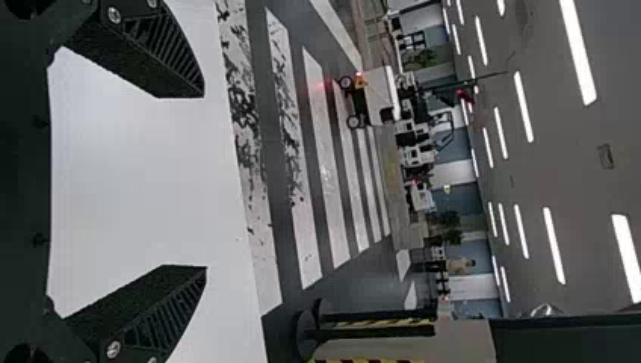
**Looking at this photo, what's the depth of point (x=502, y=24)? Use centimeters.**
621 cm

**Is point (x=52, y=67) nearer than 60 cm to the camera or not? Return a boolean.**
True

**Find the distance between point (x=265, y=62) and the camera. Use centimeters.**
250 cm

**Where along the depth axis is point (x=498, y=247), counting from the camera? Use centimeters.**
1138 cm

